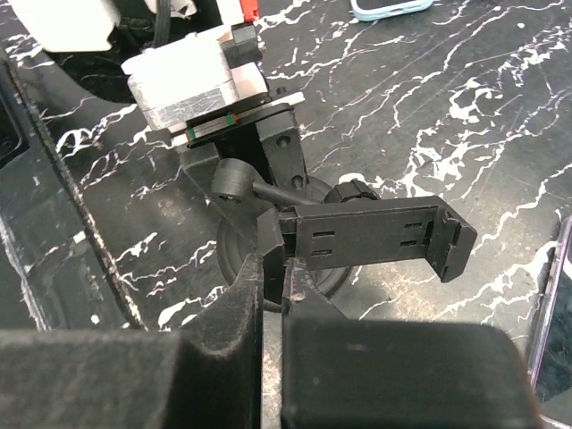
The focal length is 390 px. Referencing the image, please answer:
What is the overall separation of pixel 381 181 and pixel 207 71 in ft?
0.637

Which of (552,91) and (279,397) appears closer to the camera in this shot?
(279,397)

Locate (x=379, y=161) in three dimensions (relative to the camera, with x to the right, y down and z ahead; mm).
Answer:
(78, -44, 322)

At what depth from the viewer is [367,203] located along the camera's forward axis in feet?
0.527

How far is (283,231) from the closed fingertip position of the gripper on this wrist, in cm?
1.4

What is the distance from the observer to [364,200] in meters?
0.164

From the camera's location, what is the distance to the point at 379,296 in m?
0.292

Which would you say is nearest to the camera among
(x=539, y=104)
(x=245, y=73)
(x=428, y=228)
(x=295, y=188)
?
(x=428, y=228)

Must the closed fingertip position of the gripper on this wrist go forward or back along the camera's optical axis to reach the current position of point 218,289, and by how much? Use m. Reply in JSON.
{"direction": "forward", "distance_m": 0.165}

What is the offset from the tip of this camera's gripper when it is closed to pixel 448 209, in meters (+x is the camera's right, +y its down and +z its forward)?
(0.070, -0.021, 0.008)

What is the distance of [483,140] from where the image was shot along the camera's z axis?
312 mm

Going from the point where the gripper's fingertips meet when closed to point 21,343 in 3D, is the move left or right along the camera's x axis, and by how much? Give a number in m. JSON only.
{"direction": "left", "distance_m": 0.020}

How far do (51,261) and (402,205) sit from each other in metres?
0.322

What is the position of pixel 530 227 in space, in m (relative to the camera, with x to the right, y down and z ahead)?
(0.187, 0.010, 0.287)

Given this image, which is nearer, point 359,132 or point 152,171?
point 359,132

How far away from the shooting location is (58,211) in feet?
1.189

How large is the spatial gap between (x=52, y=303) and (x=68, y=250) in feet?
0.152

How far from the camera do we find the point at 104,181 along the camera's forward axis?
361 millimetres

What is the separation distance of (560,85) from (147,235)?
372 millimetres

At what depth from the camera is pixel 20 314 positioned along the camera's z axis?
1.100 ft

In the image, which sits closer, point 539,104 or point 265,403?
point 265,403

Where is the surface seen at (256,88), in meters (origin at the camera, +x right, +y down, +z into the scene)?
(-0.016, -0.070, 0.216)

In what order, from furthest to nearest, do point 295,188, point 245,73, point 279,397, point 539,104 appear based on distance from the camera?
1. point 539,104
2. point 279,397
3. point 295,188
4. point 245,73

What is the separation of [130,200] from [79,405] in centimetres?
34.5

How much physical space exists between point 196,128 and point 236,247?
0.422 feet

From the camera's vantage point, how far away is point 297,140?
21.8 cm

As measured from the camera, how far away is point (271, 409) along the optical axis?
0.921ft
